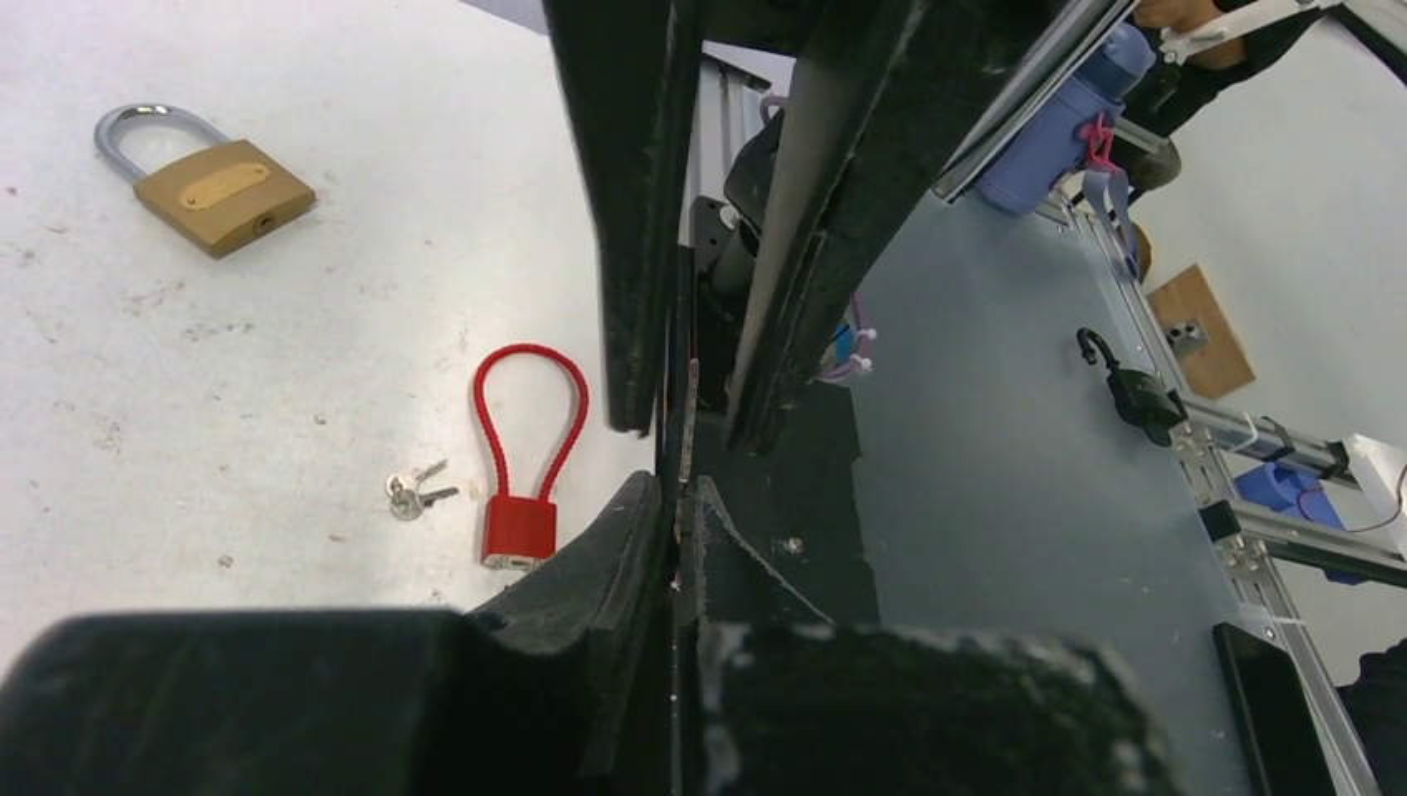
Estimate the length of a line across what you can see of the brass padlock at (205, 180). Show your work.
Actual span ≈ 10.7 cm
Opposite edges: (110, 111), (273, 229)
Span in pixels = √((273 − 110)² + (229 − 111)²) = 201 px
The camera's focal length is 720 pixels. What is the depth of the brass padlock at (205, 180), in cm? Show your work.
Distance from the camera = focal length × actual span / span in pixels = 720 × 10.7 / 201 = 38.3 cm
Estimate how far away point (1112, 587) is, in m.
0.535
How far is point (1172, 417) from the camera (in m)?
0.655
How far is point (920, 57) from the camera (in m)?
0.086
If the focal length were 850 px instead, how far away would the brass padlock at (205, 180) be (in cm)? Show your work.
Distance from the camera = focal length × actual span / span in pixels = 850 × 10.7 / 201 = 45.2 cm
